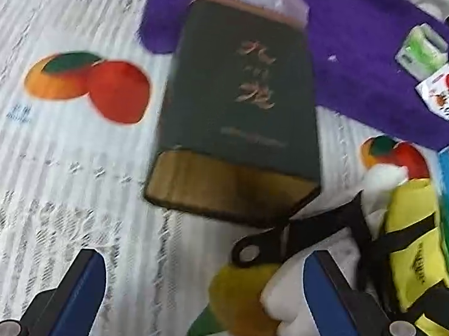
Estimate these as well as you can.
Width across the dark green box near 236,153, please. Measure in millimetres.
Close to 76 mm.

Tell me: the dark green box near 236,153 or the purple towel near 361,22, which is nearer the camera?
Going with the dark green box.

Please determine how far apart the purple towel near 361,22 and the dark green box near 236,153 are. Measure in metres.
Around 0.309 m, point to point.

